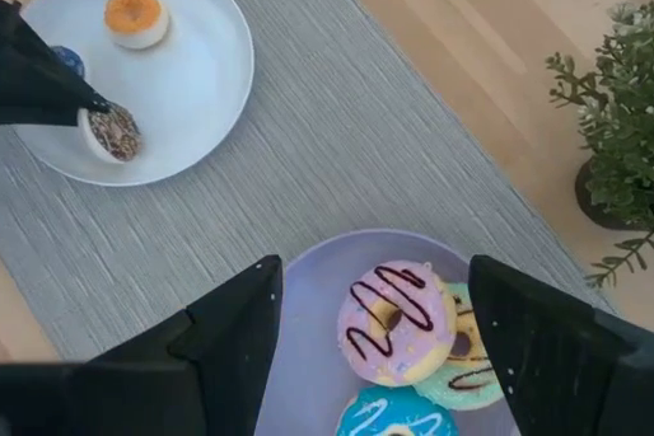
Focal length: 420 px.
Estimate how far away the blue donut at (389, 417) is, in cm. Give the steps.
True span ≈ 7.2 cm
Edges: (344, 411), (449, 411)
Span in the image = 449 - 344 = 105 px
Distance from the camera = focal length * true span / span in the image = 420 * 7.2 / 105 = 28.8 cm
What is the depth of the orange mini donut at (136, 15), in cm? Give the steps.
True span ≈ 5.1 cm
Edges: (103, 19), (169, 19)
Span in the image = 169 - 103 = 66 px
Distance from the camera = focal length * true span / span in the image = 420 * 5.1 / 66 = 32.5 cm
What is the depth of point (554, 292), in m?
0.080
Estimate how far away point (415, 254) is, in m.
0.313
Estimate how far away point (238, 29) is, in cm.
34.7
